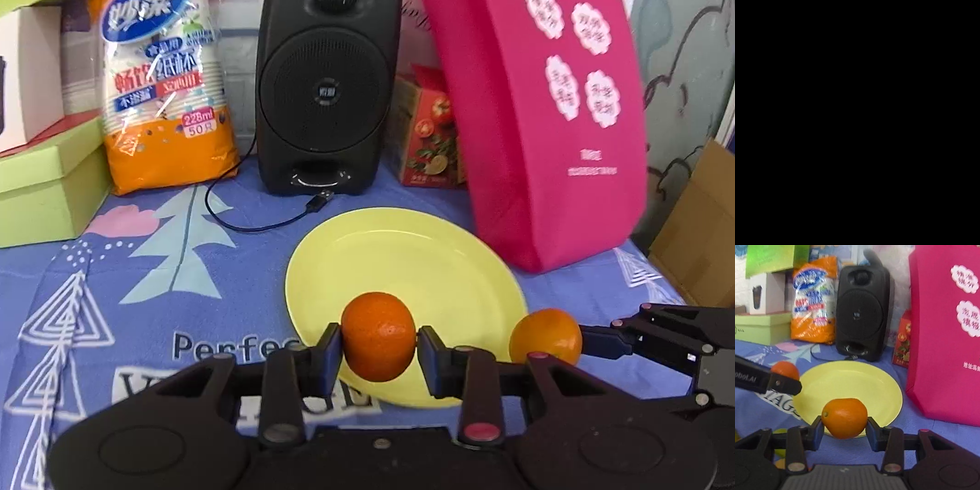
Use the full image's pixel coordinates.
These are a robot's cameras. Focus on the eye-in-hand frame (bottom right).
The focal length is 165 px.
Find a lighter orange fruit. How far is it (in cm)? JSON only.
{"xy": [845, 418], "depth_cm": 11.9}
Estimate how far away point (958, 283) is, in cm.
22.2
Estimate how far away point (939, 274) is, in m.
0.230
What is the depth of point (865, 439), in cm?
21.5
